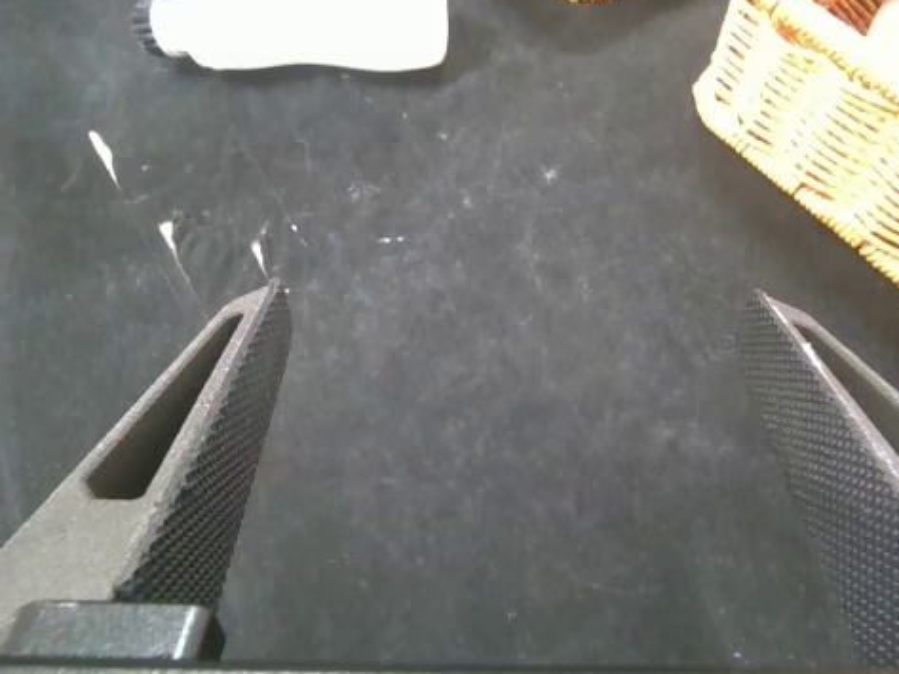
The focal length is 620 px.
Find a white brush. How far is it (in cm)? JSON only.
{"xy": [310, 29], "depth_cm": 28.3}
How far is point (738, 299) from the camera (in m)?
0.233
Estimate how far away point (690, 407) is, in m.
0.219
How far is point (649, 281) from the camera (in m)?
0.241
